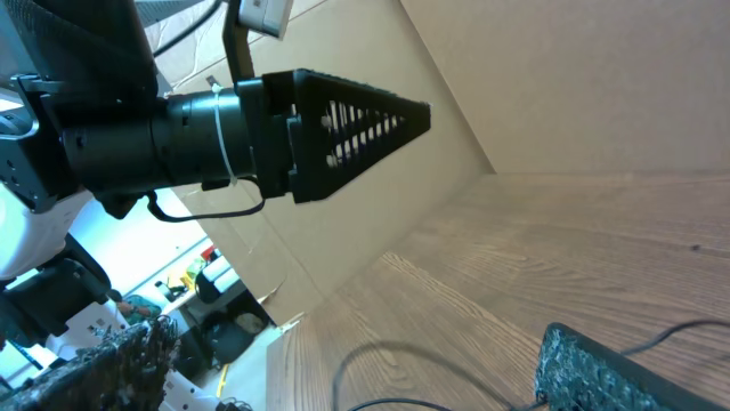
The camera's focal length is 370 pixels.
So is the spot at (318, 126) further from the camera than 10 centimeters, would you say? yes
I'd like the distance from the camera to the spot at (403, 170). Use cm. roughly 112 centimeters
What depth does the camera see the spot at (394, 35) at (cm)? roughly 107 centimeters
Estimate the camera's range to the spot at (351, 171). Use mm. roughly 200 millimeters
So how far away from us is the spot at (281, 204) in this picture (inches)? roughly 41 inches
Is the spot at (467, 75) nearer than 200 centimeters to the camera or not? yes
